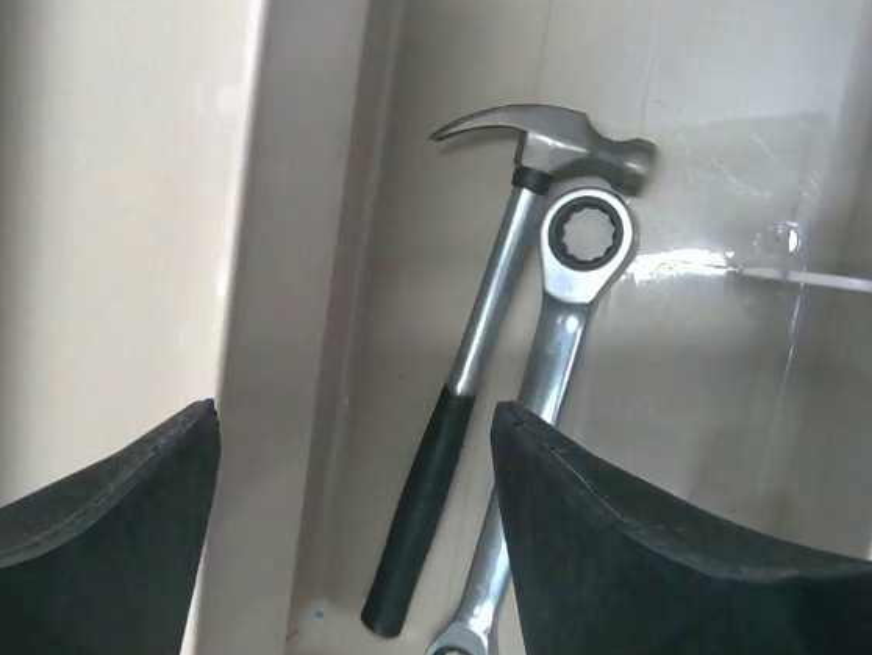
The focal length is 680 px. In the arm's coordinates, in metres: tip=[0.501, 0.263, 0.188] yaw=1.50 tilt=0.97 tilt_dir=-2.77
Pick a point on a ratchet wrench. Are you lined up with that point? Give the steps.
Ratchet wrench: at (555, 352)
Going straight down, the gripper lands at: (536, 358)
Gap right in the picture ≈ 0.008 m
Gap up in the picture ≈ 0.003 m
Picture right, in the arm's axes = (cos(yaw), sin(yaw)) = (cos(1.50), sin(1.50)) = (0.071, 0.997)
Picture up, in the arm's axes = (-sin(yaw), cos(yaw)) = (-0.997, 0.071)
Move = gap right × picture right + gap up × picture up = 0.008 × (0.071, 0.997) + 0.003 × (-0.997, 0.071) = (-0.002, 0.008) m
New position = tip + move = (0.501, 0.263) + (-0.002, 0.008) = (0.499, 0.271) m
Distance to move = √((-0.002)² + 0.008²) = 0.008 m
Lined up (within 0.02 m)? 0.008 < 0.02, so yes
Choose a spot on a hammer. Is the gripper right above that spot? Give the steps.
Hammer: at (453, 425)
Going straight down, the gripper lands at: (536, 358)
Gap right in the picture ≈ -0.034 m
Gap up in the picture ≈ -0.030 m
Picture right, in the arm's axes = (cos(yaw), sin(yaw)) = (cos(1.50), sin(1.50)) = (0.071, 0.997)
Picture up, in the arm's axes = (-sin(yaw), cos(yaw)) = (-0.997, 0.071)
Move = gap right × picture right + gap up × picture up = -0.034 × (0.071, 0.997) + (-0.030) × (-0.997, 0.071) = (0.027, -0.036) m
New position = tip + move = (0.501, 0.263) + (0.027, -0.036) = (0.528, 0.227) m
Distance to move = √(0.027² + (-0.036)²) = 0.045 m
Lined up (within 0.02 m)? 0.045 ≥ 0.02, so no
